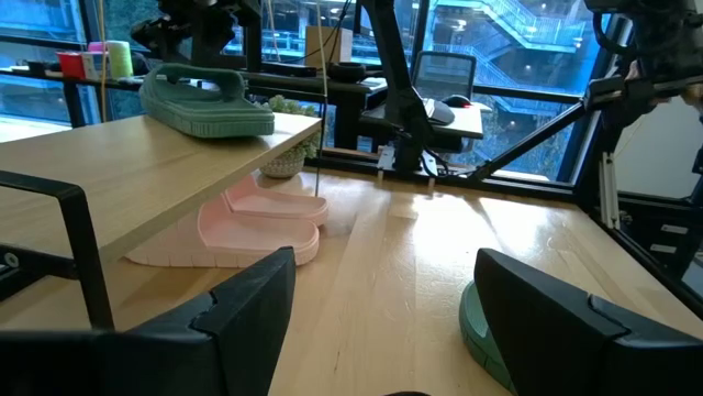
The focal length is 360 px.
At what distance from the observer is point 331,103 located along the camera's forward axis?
3.619ft

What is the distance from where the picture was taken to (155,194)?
0.228 metres

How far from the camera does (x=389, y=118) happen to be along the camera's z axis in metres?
0.745

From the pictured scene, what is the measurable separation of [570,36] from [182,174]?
328.3cm

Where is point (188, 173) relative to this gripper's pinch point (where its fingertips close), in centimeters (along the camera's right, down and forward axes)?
(-13.7, -4.0, 16.0)

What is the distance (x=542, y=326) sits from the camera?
74 mm

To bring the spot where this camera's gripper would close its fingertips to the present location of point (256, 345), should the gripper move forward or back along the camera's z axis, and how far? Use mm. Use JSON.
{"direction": "back", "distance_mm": 35}

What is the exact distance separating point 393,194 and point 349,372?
43.4 cm

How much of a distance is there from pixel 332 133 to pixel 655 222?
33.97 inches

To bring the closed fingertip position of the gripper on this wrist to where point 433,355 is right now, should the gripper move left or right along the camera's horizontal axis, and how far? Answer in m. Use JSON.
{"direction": "right", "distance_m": 0.063}

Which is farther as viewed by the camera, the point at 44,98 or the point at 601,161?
the point at 44,98

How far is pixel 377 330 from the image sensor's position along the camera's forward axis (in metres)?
0.351

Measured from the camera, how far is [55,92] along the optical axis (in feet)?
9.729

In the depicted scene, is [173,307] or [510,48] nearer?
[173,307]

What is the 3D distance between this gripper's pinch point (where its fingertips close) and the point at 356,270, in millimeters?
343

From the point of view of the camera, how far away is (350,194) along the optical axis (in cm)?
67.7

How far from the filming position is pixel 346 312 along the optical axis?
37.1cm

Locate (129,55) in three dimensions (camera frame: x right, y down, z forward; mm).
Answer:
(-1452, -936, 2262)

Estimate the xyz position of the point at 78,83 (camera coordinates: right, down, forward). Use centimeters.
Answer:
(-171.2, -73.1, 217.7)

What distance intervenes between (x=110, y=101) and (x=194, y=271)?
2857mm

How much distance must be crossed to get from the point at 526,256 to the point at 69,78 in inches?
107.11

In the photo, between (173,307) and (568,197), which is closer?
(173,307)

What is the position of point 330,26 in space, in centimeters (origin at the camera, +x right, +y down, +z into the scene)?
(-8.5, -59.8, 121.7)

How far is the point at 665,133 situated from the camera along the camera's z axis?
2.336 meters

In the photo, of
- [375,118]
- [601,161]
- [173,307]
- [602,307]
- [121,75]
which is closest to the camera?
[602,307]

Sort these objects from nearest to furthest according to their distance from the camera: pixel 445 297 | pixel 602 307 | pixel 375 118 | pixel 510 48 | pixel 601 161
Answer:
pixel 602 307 < pixel 445 297 < pixel 601 161 < pixel 375 118 < pixel 510 48

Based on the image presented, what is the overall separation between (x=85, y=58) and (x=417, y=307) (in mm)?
2594
